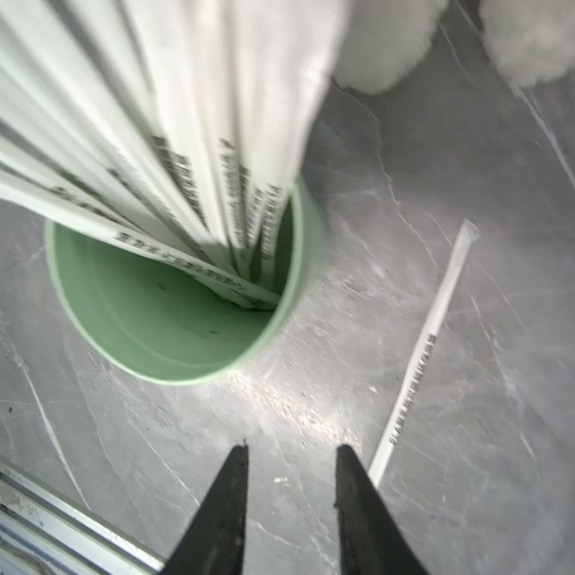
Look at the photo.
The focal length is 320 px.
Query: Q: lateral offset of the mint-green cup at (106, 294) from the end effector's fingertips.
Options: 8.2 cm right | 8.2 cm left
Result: 8.2 cm left
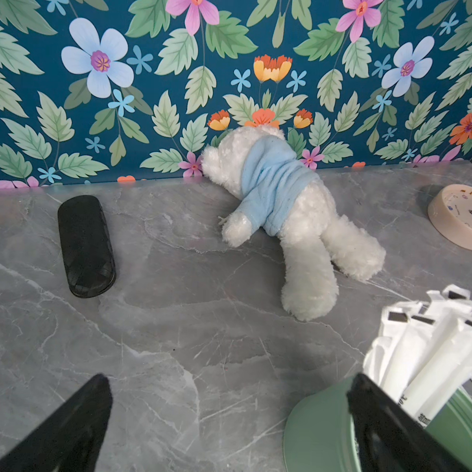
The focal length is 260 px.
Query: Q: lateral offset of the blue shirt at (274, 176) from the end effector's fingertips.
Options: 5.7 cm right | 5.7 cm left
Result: 5.7 cm right
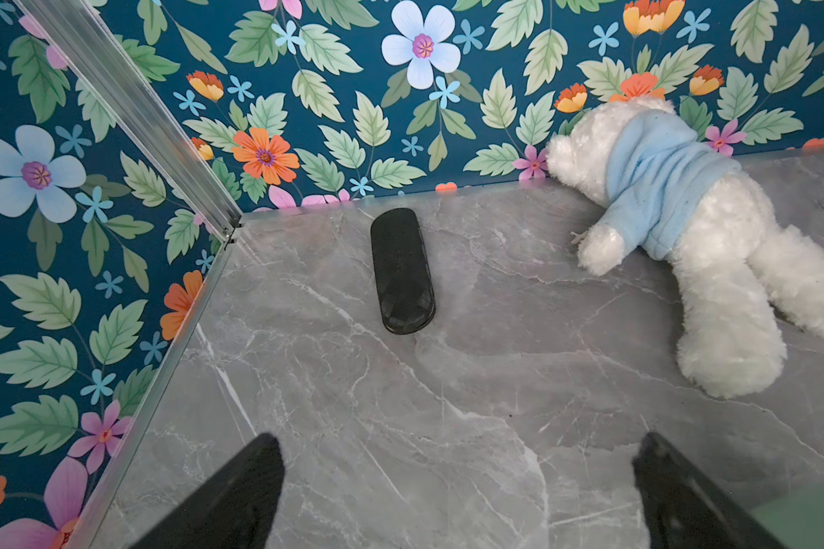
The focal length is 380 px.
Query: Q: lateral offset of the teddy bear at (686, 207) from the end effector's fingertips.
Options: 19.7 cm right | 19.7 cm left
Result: 19.7 cm right
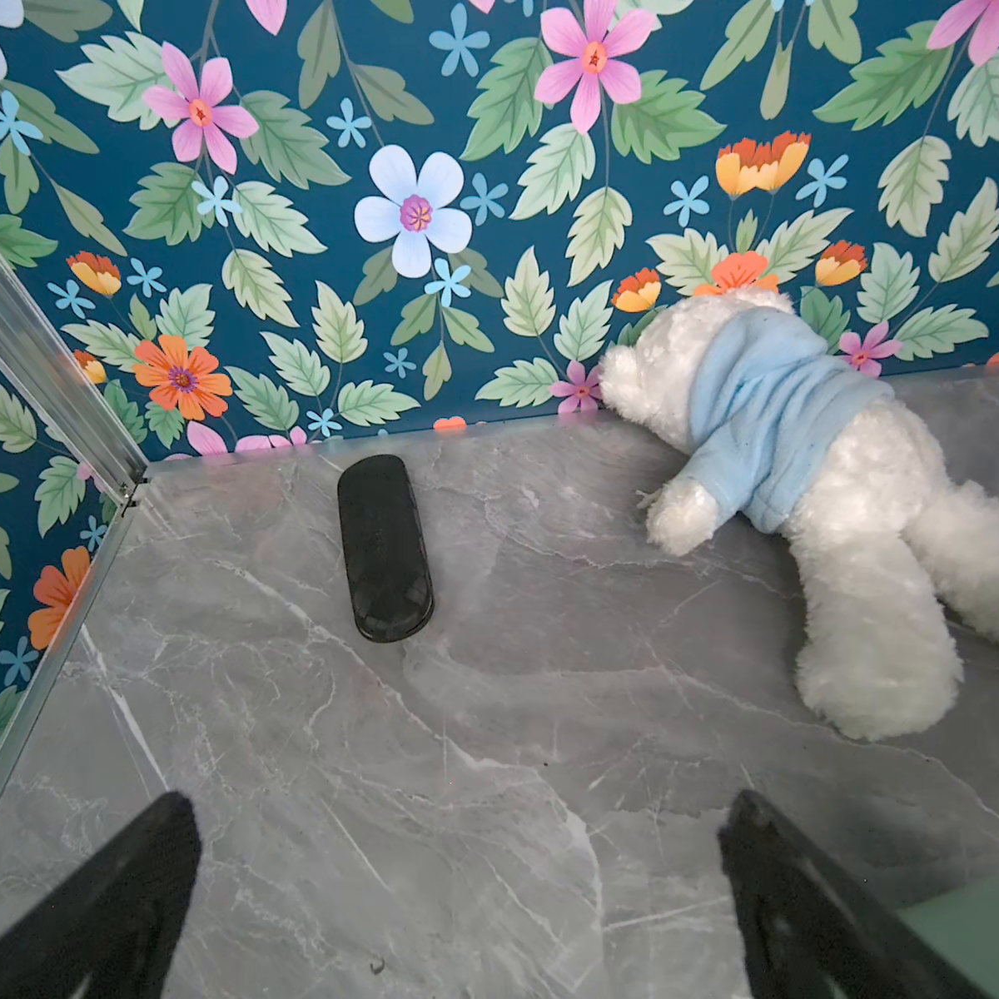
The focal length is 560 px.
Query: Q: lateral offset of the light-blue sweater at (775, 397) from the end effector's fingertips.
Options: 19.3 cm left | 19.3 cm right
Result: 19.3 cm right
